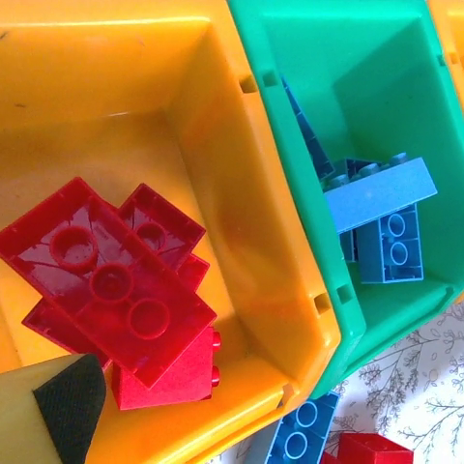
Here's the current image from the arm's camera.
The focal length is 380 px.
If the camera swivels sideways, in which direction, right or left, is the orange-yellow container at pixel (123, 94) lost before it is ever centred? Right.
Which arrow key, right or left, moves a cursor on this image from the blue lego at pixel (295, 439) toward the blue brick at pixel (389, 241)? Right.
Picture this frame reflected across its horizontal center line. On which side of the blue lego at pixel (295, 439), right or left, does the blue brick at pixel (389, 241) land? Right.
